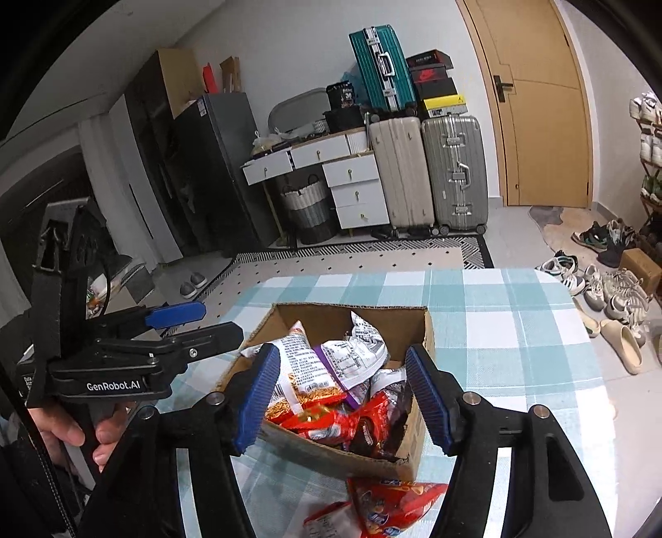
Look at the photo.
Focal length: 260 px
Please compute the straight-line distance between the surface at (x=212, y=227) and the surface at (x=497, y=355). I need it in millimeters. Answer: Roughly 2711 mm in a straight line.
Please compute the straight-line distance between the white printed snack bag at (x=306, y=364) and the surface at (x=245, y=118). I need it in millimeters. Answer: Roughly 2522 mm in a straight line.
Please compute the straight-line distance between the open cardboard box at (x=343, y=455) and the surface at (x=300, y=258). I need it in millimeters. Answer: Roughly 1806 mm in a straight line.
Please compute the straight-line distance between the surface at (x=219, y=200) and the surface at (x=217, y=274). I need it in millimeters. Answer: Roughly 699 mm in a straight line.
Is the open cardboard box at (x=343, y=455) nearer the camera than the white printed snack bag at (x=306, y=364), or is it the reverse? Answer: Closer: the open cardboard box
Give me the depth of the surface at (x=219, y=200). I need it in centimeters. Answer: Somewhere near 209.5 cm.
